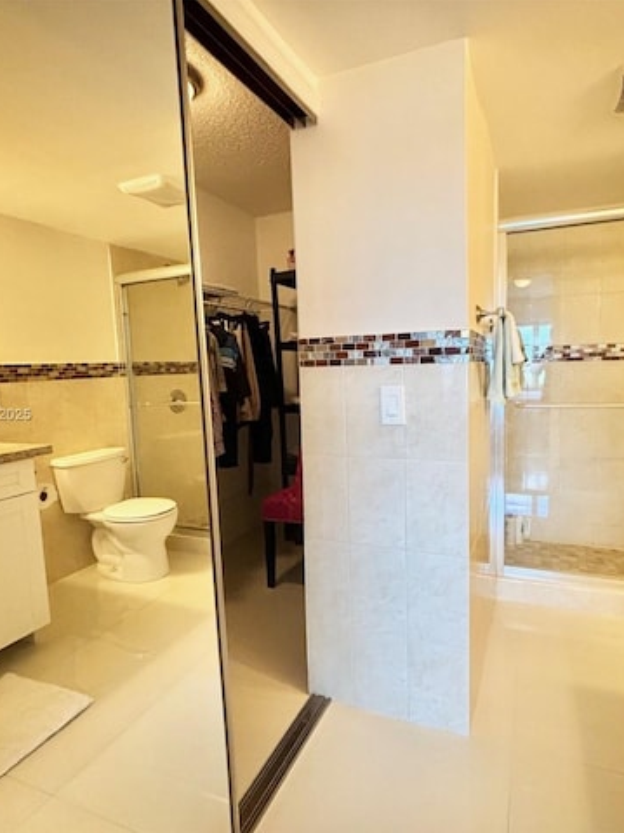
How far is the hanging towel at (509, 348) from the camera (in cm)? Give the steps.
Edges: (505, 308), (507, 400)
True span ≈ 34.0 cm
Span in pixels = √((507 − 505)² + (400 − 308)²) = 92 px
Focal length ≈ 440 px
Depth = focal length × true span ÷ span in pixels = 440 × 34.0 ÷ 92 = 162.6 cm
